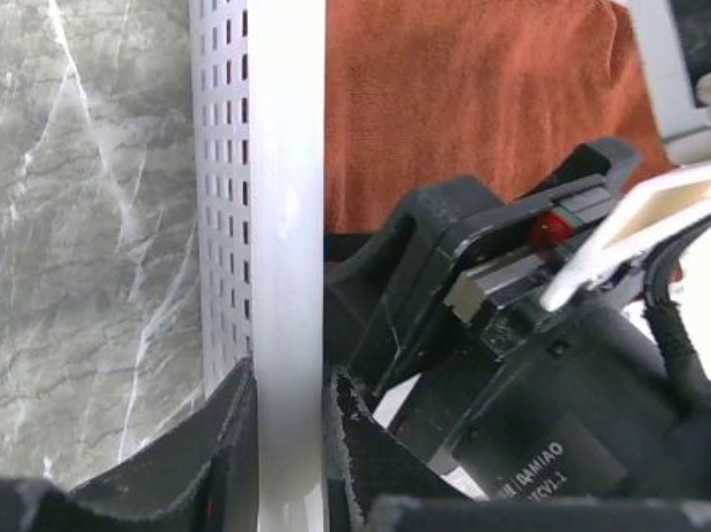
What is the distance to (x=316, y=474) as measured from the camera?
0.136 m

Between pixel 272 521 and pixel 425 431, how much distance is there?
0.042 metres

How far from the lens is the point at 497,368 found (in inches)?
5.14

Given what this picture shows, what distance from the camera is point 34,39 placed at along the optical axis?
7.13 inches

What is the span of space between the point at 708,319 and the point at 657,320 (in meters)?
0.473

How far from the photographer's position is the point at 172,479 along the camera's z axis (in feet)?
0.253

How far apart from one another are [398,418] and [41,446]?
0.123 metres

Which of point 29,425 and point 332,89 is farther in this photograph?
point 332,89

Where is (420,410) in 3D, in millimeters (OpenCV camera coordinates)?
(15, 34, 148)

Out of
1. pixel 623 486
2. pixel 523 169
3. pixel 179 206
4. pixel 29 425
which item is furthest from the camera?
pixel 523 169

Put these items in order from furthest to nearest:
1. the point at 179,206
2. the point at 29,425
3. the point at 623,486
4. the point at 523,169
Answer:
the point at 523,169 > the point at 179,206 > the point at 29,425 > the point at 623,486

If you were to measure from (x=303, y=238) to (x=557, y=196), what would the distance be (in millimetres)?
59

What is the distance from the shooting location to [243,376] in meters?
0.127

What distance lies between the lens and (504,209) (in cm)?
13.0

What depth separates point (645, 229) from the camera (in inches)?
5.05

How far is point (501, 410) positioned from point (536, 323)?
3.4cm

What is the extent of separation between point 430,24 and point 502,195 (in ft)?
0.280

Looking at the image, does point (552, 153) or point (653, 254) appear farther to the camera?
point (552, 153)

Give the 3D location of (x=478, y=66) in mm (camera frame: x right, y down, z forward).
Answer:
(53, -87, 282)

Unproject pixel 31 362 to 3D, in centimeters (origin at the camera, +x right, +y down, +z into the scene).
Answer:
(-10.3, 3.1, 19.2)

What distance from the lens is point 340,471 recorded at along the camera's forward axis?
0.275ft

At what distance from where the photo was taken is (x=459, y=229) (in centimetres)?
12.0
